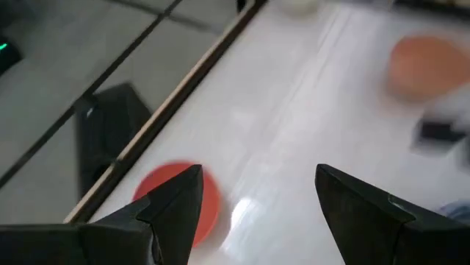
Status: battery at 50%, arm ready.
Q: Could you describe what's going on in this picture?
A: A blurry view from a gripper looks down over a pale tabletop with a dark edge, with its two black fingers at the bottom. A round red-orange item sits near the left finger, and another orange one is toward the upper right. Beyond the table's edge is a grey tiled floor with a dark object on it.
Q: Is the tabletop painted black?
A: No, it's whitish.
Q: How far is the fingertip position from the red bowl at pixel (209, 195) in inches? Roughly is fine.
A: 13 inches
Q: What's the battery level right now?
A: The battery is at 50%.
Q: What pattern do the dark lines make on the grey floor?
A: A grid of large tiles
